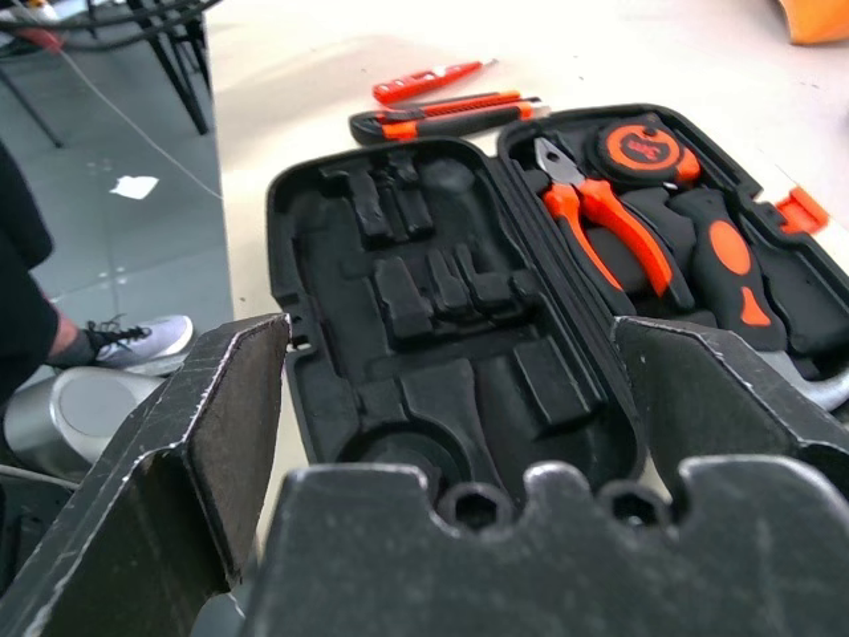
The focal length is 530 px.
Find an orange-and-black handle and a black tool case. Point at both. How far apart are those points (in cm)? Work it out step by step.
Orange-and-black handle: at (723, 266), depth: about 27.6 cm
Black tool case: at (455, 357), depth: about 26.7 cm
Offset in the image plane: about 14.8 cm
Depth offset = 27.6 - 26.7 = 0.9 cm
Distance = sqrt(offset in the image plane^2 + depth offset^2) = sqrt(14.8^2 + 0.9^2) = 14.8 cm
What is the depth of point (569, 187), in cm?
31.4
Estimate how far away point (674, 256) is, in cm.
28.7
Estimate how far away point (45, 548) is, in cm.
5.1
